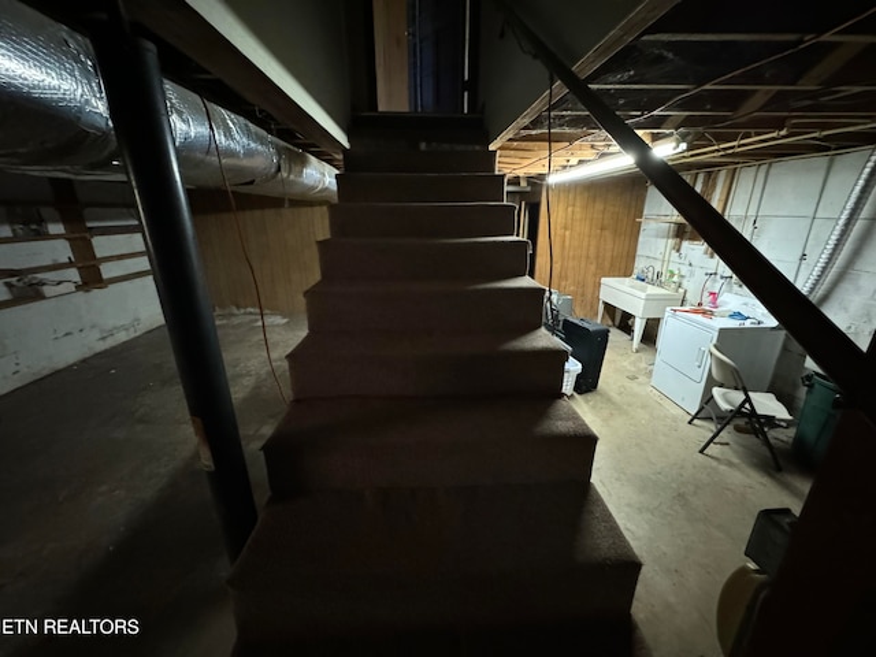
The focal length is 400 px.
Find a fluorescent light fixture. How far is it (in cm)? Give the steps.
Pixel: (615, 162)
Edges: (548, 181), (686, 143)
Apparent size = √((686 - 548)² + (181 - 143)²) = 143 px
Physical size ≈ 103.9 cm
Distance = focal length × physical size / apparent size = 400 × 103.9 / 143 = 290.6 cm
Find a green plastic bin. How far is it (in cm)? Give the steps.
Pixel: (816, 419)
Edges: (808, 466), (824, 377)
Apparent size = √((824 - 808)² + (466 - 377)²) = 90 px
Physical size ≈ 54.6 cm
Distance = focal length × physical size / apparent size = 400 × 54.6 / 90 = 242.7 cm
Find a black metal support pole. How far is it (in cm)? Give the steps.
Pixel: (178, 267)
Edges: (117, 25), (240, 550)
Apparent size = √((240 - 117)² + (550 - 25)²) = 539 px
Physical size ≈ 144.6 cm
Distance = focal length × physical size / apparent size = 400 × 144.6 / 539 = 107.3 cm
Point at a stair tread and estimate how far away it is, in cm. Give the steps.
Pixel: (430, 560)
Edges: (233, 572), (631, 548)
Apparent size = √((631 - 233)² + (572 - 548)²) = 399 px
Physical size ≈ 108.3 cm
Distance = focal length × physical size / apparent size = 400 × 108.3 / 399 = 108.6 cm
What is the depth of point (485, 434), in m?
1.24
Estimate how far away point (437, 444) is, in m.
1.23
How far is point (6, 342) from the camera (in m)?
2.94
